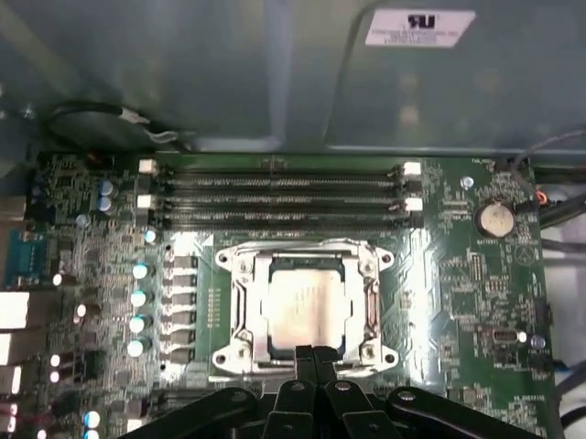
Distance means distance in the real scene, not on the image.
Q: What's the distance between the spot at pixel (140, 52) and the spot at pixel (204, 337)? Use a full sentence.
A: The distance from the spot at pixel (140, 52) to the spot at pixel (204, 337) is 145 mm.
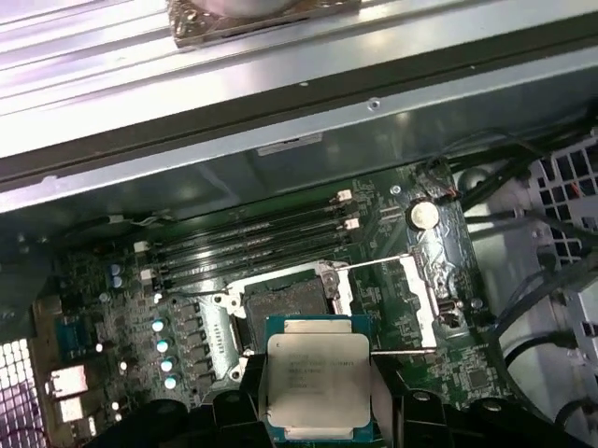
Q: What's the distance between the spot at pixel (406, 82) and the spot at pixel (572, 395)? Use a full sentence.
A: The distance from the spot at pixel (406, 82) to the spot at pixel (572, 395) is 284 mm.
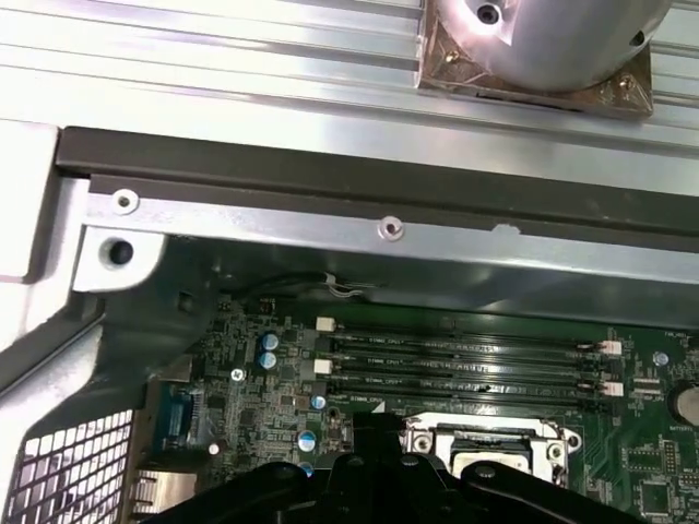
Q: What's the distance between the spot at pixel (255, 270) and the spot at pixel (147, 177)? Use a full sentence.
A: The distance from the spot at pixel (255, 270) to the spot at pixel (147, 177) is 86 mm.
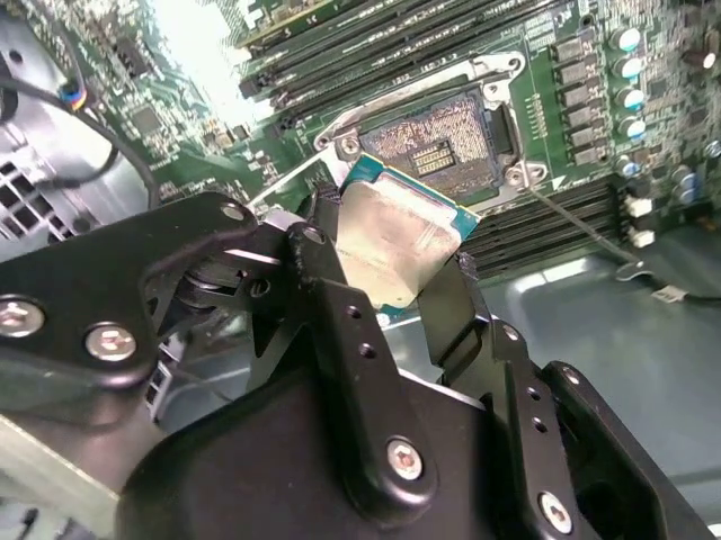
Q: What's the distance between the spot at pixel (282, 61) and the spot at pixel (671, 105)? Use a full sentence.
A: The distance from the spot at pixel (282, 61) to the spot at pixel (671, 105) is 181 mm.
